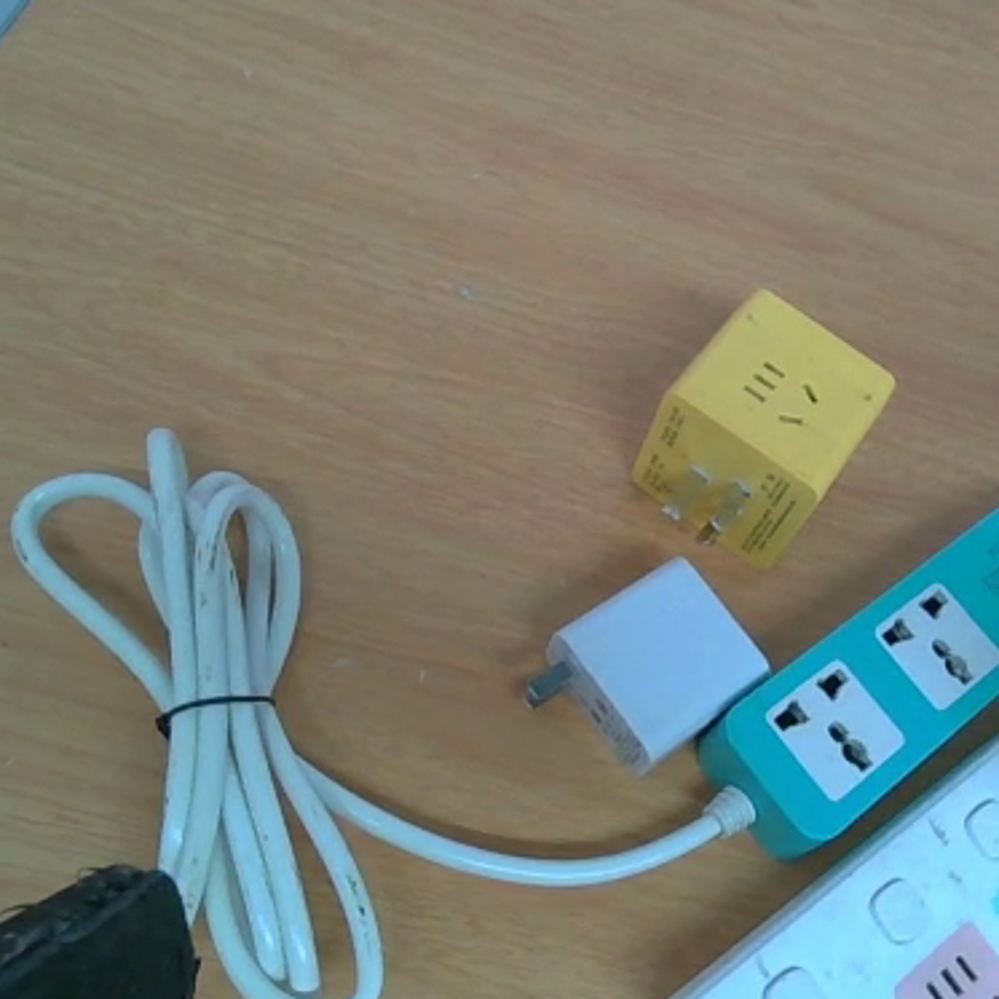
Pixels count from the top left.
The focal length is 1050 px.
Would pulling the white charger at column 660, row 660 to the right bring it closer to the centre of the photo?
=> No
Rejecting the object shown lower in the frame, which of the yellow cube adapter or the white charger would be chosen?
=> The yellow cube adapter
